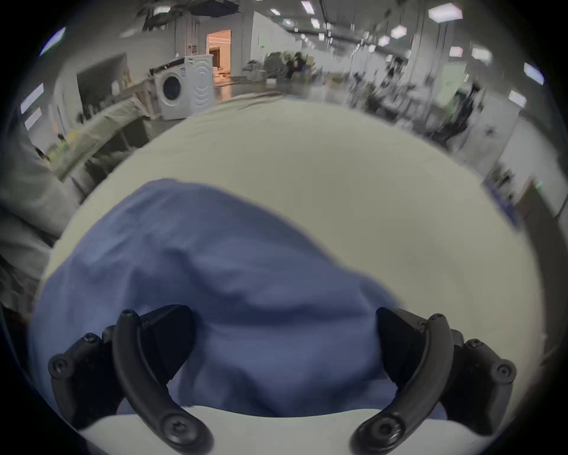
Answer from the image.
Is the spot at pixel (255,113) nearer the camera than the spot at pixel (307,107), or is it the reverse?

the spot at pixel (255,113)

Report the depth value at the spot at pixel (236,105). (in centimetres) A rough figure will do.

45 cm

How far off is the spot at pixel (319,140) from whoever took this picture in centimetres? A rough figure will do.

28 cm

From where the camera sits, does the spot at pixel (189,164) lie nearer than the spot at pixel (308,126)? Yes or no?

yes

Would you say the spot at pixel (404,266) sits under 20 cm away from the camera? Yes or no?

yes

